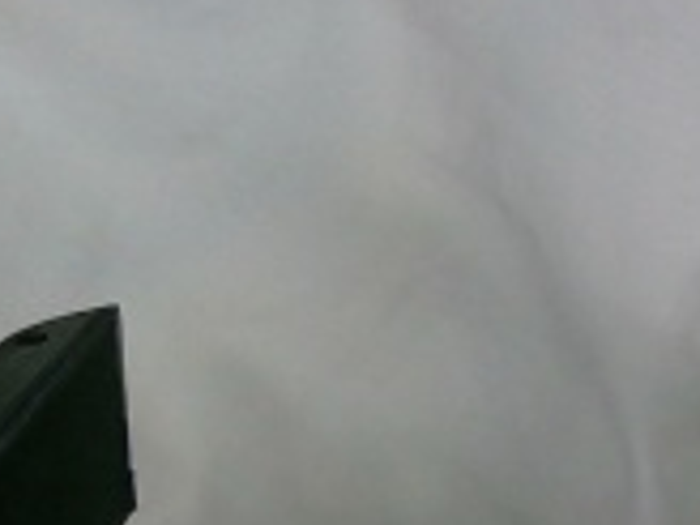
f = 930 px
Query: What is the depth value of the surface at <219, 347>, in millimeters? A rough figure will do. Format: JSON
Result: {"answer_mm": 154}
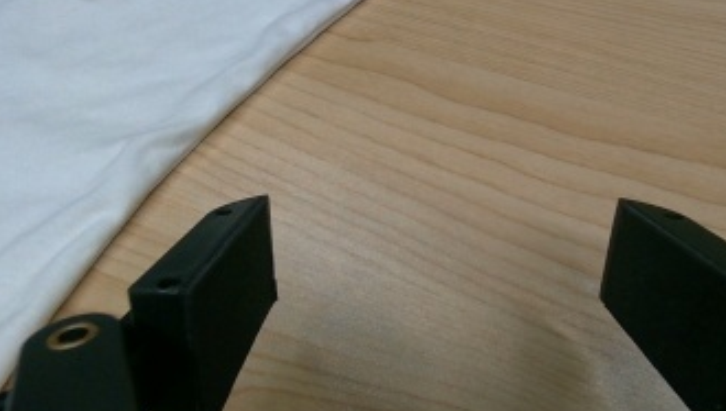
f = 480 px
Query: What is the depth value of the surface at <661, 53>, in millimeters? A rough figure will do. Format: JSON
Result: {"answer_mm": 164}
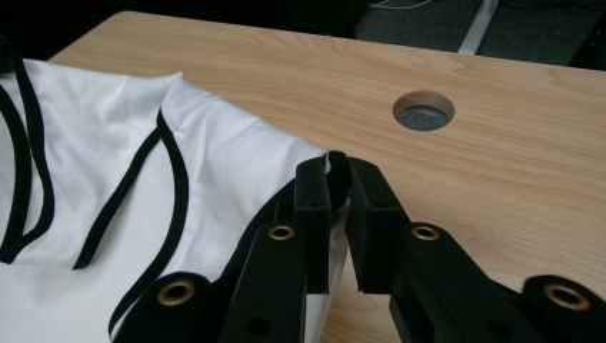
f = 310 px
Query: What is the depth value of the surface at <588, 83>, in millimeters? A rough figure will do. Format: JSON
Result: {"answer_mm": 245}
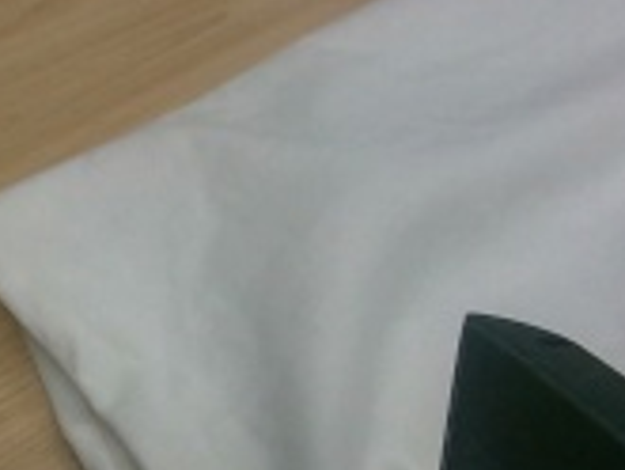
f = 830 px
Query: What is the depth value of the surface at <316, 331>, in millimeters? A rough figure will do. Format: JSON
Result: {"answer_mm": 201}
